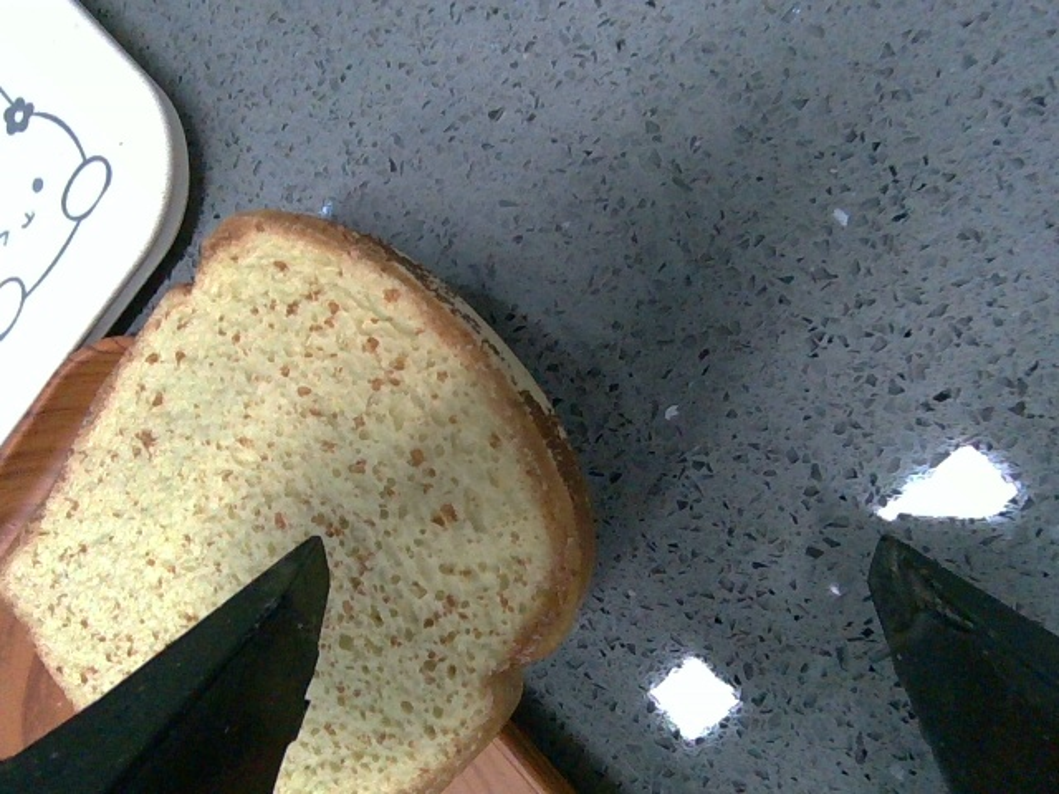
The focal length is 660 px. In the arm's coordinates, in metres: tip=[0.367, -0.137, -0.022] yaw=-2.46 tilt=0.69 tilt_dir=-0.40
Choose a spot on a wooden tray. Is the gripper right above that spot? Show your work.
Wooden tray: pixel (513, 768)
Spot straight below the gripper: (591, 547)
Offset right in the picture ≈ -0.022 m
Offset up in the picture ≈ -0.049 m
Picture right, in the arm's axes = (cos(yaw), sin(yaw)) = (cos(-2.46), sin(-2.46)) = (-0.777, -0.630)
Picture up, in the arm's axes = (-sin(yaw), cos(yaw)) = (0.630, -0.777)
Move = offset right × picture right + offset up × picture up = -0.022 × (-0.777, -0.630) + (-0.049) × (0.630, -0.777) = (-0.014, 0.052) m
Target = tip + move = (0.367, -0.137) + (-0.014, 0.052) = (0.353, -0.085) m
Distance to move = √((-0.014)² + 0.052²) = 0.054 m
Lined up (within 0.02 m)? 0.054 ≥ 0.02, so no
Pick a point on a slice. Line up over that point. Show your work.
Slice: pixel (300, 396)
Spot straight below the gripper: (591, 547)
Offset right in the picture ≈ -0.053 m
Offset up in the picture ≈ 0.025 m
Picture right, in the arm's axes = (cos(yaw), sin(yaw)) = (cos(-2.46), sin(-2.46)) = (-0.777, -0.630)
Picture up, in the arm's axes = (-sin(yaw), cos(yaw)) = (0.630, -0.777)
Move = offset right × picture right + offset up × picture up = -0.053 × (-0.777, -0.630) + 0.025 × (0.630, -0.777) = (0.057, 0.014) m
Target = tip + move = (0.367, -0.137) + (0.057, 0.014) = (0.424, -0.123) m
Distance to move = √(0.057² + 0.014²) = 0.059 m
Lined up already (within 0.02 m)? 0.059 ≥ 0.02, so no
